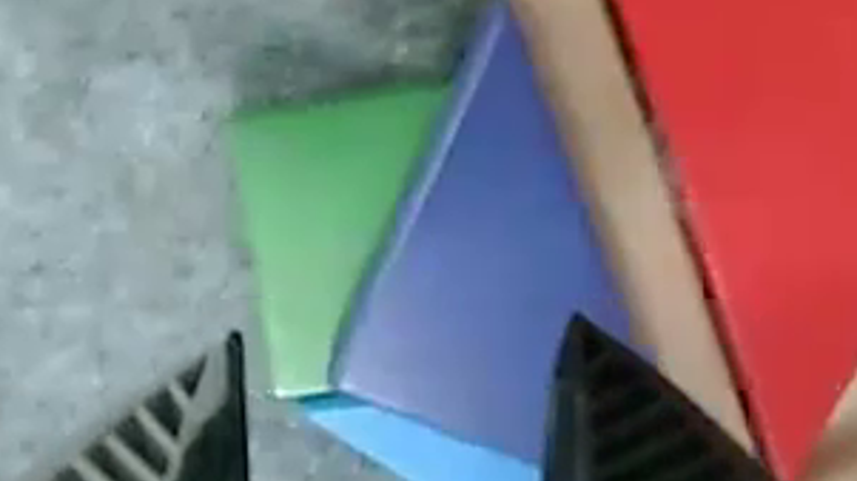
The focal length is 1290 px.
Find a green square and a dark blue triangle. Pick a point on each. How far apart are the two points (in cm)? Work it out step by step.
Green square: at (323, 166), depth ≈ 15.0 cm
Dark blue triangle: at (488, 266), depth ≈ 14.7 cm
Difference across the image ≈ 2.2 cm
Depth difference = 15.0 − 14.7 = 0.3 cm
Straight-line distance = √(difference across the image² + depth difference²) = √(2.2² + 0.3²) = 2.2 cm
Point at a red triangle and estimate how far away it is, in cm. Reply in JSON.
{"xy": [835, 35], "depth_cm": 14.3}
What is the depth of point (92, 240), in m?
0.17
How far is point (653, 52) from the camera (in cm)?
14.4
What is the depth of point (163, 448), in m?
0.11
